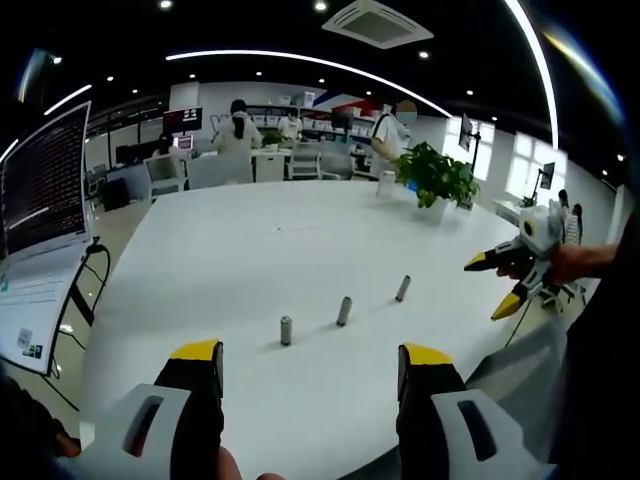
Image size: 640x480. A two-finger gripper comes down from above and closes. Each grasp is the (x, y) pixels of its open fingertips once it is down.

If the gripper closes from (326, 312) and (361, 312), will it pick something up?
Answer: Yes

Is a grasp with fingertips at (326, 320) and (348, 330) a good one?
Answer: No

